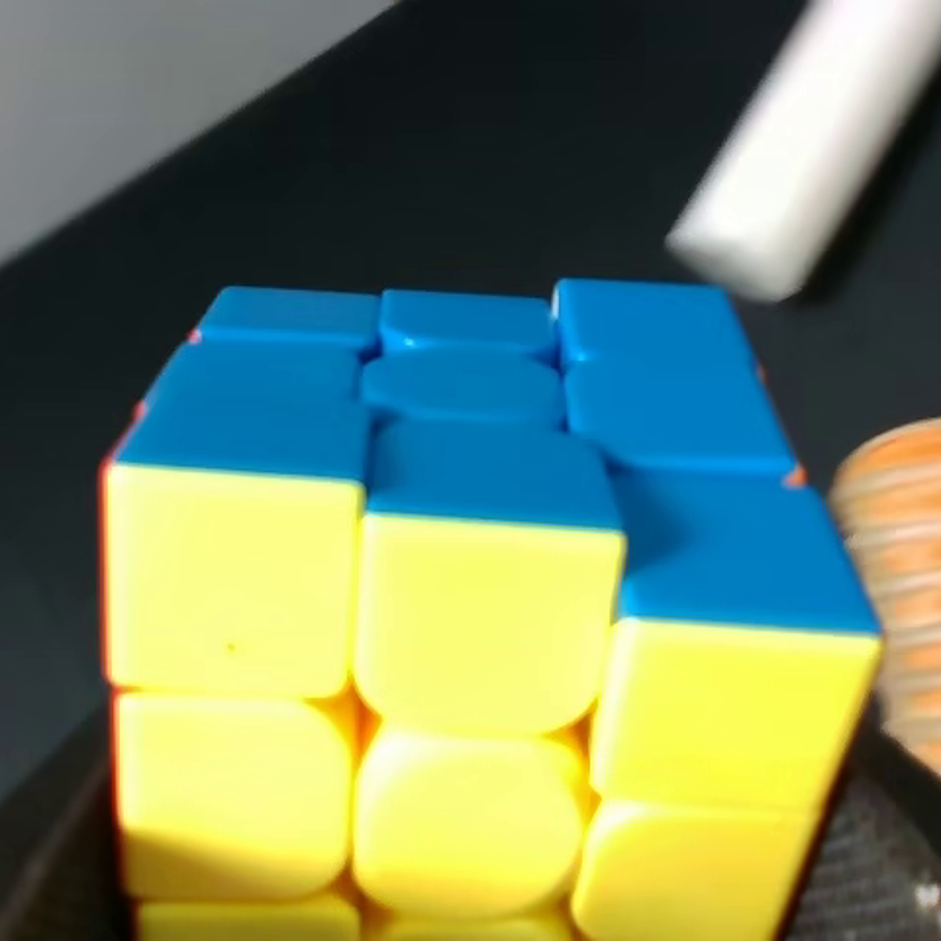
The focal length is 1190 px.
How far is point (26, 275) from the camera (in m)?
0.620
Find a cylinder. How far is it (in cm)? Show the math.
Location: (816, 138)
Endpoints: (758, 89), (879, 162)
Size in the image = sqrt((879 - 758)^2 + (162 - 89)^2) = 141 px
Physical size: about 5.6 cm
Distance from the camera = focal length * physical size / size in the image = 1190 * 5.6 / 141 = 47.3 cm
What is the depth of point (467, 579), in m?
0.078
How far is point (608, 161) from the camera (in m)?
0.521
